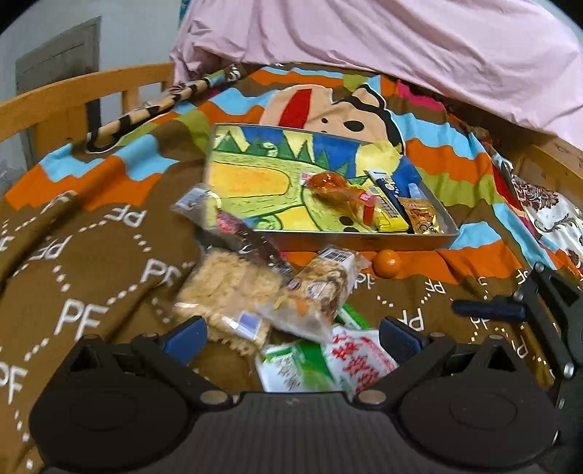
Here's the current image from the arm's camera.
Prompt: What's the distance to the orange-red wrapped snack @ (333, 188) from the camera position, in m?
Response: 0.337 metres, roughly.

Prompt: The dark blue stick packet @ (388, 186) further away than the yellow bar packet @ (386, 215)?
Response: Yes.

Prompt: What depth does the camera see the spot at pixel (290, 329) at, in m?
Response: About 0.174 metres from the camera.

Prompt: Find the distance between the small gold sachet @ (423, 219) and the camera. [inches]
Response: I'd say 14.4 inches.

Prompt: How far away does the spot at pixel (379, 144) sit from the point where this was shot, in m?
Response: The camera is 0.474 metres from the spot at pixel (379, 144).

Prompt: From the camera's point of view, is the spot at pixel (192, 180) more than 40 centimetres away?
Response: No.

